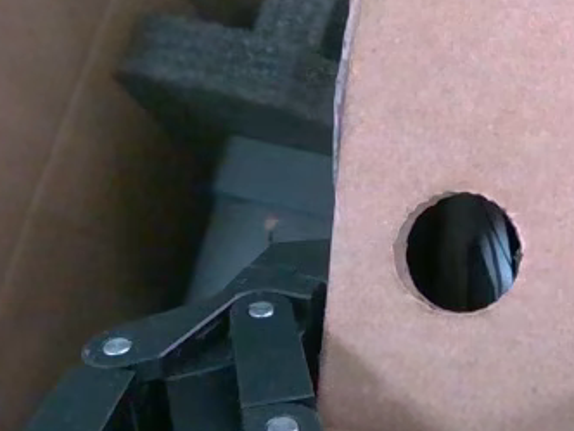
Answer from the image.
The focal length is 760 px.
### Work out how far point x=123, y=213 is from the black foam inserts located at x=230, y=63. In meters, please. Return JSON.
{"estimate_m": 0.129}

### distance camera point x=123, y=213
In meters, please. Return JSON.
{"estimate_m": 0.495}

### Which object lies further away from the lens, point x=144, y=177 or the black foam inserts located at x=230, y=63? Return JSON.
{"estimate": "point x=144, y=177"}

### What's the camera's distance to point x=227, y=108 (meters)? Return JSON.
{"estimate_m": 0.446}

